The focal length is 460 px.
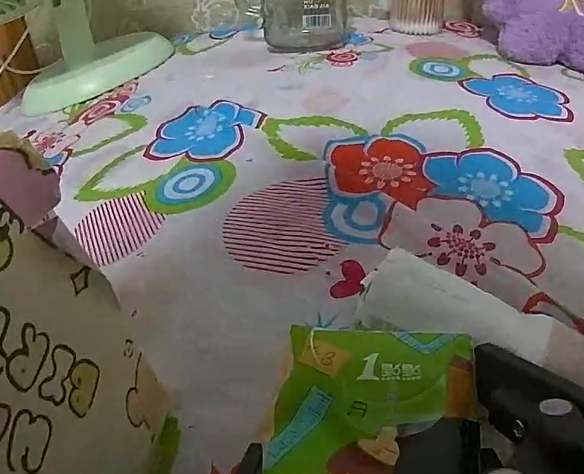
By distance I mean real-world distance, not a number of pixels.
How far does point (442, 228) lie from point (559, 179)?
3.31 inches

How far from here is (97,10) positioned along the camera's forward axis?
1.638ft

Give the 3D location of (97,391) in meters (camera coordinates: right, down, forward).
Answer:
(-0.046, 0.033, 0.095)

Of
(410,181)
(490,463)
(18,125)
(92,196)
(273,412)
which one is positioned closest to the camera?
(490,463)

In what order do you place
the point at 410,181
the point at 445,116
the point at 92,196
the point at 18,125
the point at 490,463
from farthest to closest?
the point at 18,125, the point at 445,116, the point at 92,196, the point at 410,181, the point at 490,463

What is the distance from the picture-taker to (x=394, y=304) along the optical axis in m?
0.138

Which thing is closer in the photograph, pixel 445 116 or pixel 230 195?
pixel 230 195

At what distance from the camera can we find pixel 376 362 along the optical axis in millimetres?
111

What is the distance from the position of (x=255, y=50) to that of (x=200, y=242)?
28.4 cm

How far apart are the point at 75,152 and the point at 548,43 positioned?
391 millimetres

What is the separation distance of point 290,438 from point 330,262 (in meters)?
0.086

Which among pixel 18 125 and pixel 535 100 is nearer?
pixel 535 100

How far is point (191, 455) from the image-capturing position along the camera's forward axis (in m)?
0.123

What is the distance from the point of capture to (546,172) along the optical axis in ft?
0.709

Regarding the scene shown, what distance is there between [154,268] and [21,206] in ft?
0.378

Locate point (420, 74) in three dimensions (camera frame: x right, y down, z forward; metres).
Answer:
(0.092, -0.129, 0.330)

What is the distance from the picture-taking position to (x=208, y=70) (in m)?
0.382

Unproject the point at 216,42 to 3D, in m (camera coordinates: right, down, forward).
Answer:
(-0.085, -0.209, 0.455)

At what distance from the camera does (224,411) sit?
133mm

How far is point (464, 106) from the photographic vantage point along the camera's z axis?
281mm

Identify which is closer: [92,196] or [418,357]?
[418,357]

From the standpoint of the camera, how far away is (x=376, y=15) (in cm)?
48.8

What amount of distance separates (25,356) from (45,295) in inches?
0.49
